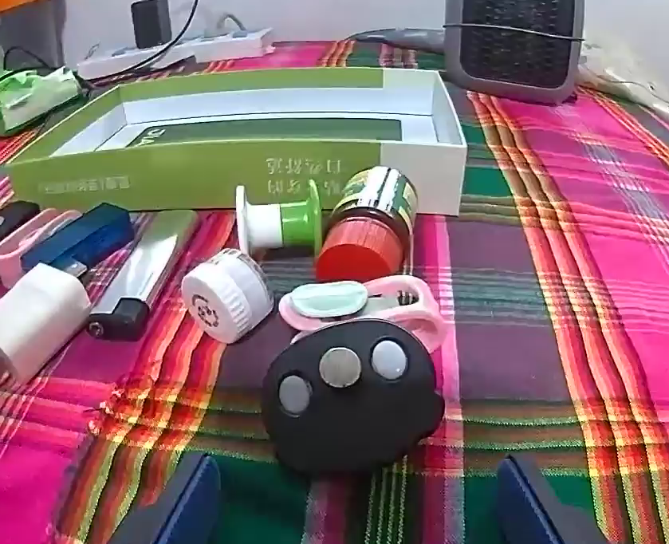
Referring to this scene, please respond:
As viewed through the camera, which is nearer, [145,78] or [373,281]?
[373,281]

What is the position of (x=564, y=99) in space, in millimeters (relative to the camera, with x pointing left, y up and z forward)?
(-198, 158, 381)

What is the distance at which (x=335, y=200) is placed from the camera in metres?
0.221

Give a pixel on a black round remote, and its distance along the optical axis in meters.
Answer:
(348,396), 0.115 meters

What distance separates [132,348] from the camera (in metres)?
0.157

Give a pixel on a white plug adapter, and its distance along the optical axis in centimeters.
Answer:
[31, 324], 14.4 centimeters

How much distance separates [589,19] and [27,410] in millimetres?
722

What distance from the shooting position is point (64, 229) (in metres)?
0.198

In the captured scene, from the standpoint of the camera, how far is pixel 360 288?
145 millimetres

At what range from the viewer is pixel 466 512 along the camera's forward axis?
0.107 meters

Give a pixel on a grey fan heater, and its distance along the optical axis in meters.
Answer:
[512,28], 0.344 meters

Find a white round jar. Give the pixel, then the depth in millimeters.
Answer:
[225,296], 144 millimeters

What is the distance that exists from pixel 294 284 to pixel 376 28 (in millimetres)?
550

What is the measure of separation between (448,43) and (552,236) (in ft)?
0.815

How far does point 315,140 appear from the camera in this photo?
8.03 inches

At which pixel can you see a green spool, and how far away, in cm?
(273, 220), 17.9 cm

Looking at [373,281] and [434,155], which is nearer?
[373,281]

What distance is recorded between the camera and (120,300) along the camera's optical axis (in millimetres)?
163

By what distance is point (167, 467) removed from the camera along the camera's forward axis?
0.120 meters

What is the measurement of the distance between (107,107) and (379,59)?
1.001ft

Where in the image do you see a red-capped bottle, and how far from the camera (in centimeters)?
(370, 231), 16.0 centimeters

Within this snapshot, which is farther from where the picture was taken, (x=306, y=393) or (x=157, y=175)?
(x=157, y=175)

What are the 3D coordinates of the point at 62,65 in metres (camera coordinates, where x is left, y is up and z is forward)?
(0.455, 0.363, 0.686)
